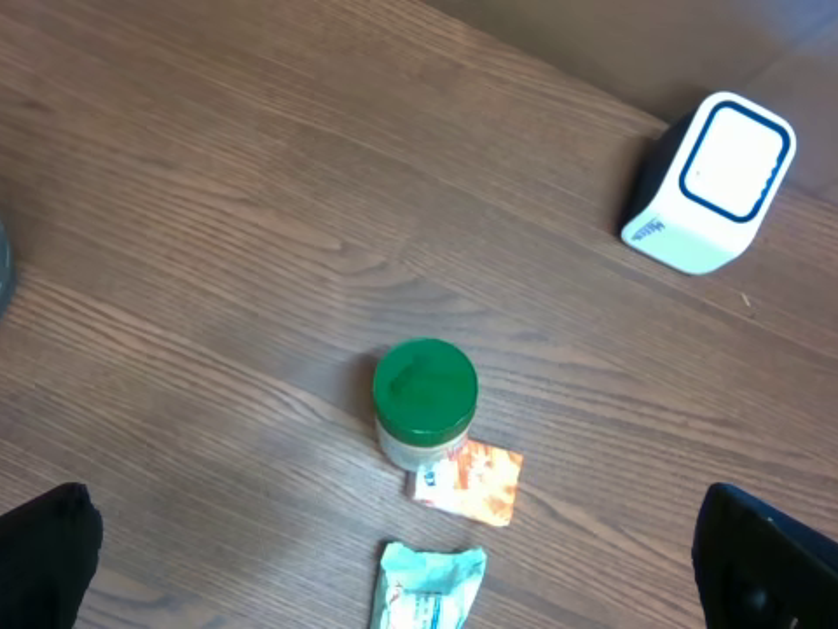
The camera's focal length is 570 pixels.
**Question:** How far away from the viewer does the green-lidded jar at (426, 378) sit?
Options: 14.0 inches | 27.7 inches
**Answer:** 14.0 inches

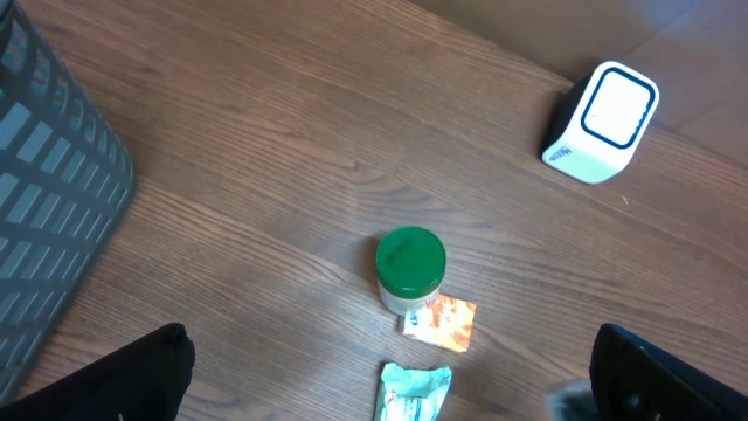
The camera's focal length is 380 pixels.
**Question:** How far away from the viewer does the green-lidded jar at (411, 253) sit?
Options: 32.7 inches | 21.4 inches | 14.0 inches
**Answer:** 14.0 inches

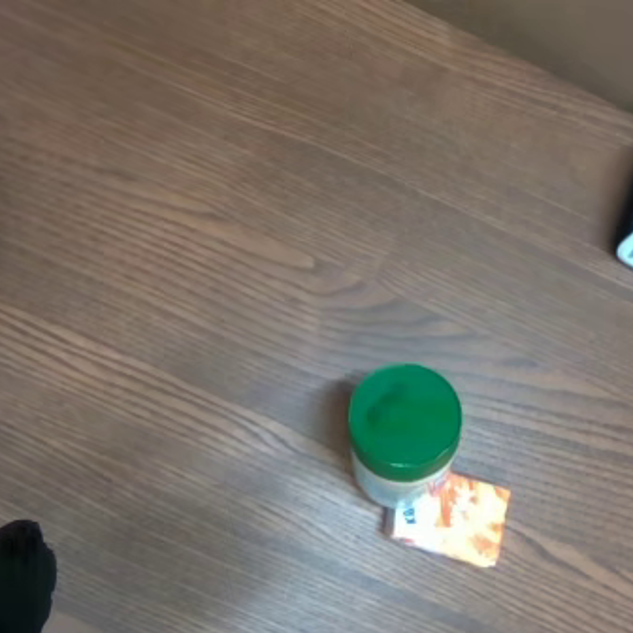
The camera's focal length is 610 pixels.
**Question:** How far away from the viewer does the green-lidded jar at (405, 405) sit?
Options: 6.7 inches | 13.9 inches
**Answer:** 13.9 inches

